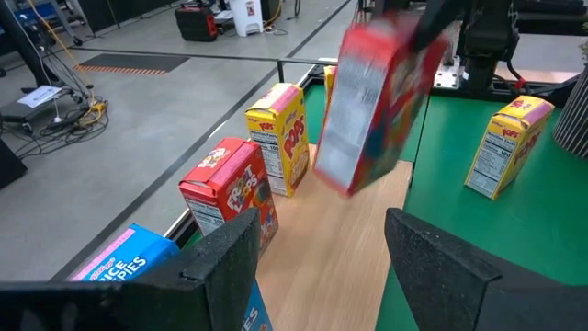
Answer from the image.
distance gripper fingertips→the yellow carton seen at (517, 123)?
Around 34.7 centimetres.

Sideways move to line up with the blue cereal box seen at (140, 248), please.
Left by 11.5 centimetres.

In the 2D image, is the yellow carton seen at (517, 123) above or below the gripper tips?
Above.

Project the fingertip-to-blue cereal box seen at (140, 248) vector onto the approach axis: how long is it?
Around 7.0 centimetres.

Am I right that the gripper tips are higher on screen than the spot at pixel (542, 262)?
Yes.

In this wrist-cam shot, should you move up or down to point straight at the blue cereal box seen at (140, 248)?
Down.

